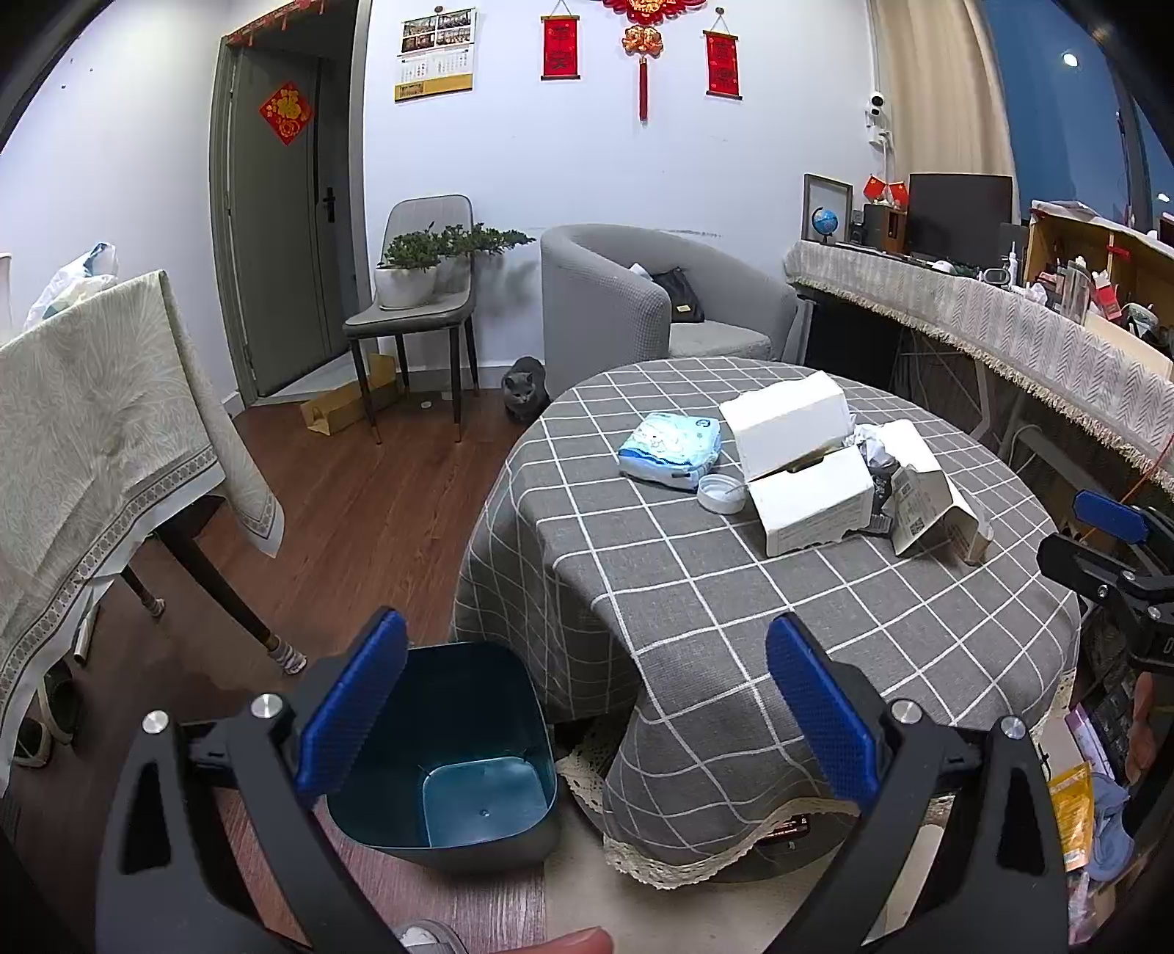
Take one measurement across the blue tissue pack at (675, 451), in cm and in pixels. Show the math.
Real size ~ 6.4 cm
Edge pixels: (622, 445), (718, 456)
Size in pixels = sqrt((718 - 622)**2 + (456 - 445)**2) = 97 px
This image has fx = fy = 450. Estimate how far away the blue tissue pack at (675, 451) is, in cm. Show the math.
Distance from the camera = focal length * real size / size in pixels = 450 * 6.4 / 97 = 29.7 cm
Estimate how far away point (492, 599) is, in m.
0.387
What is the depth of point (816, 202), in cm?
138.9
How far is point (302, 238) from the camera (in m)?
1.891
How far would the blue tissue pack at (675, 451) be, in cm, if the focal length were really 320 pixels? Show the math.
Distance from the camera = focal length * real size / size in pixels = 320 * 6.4 / 97 = 21.1 cm
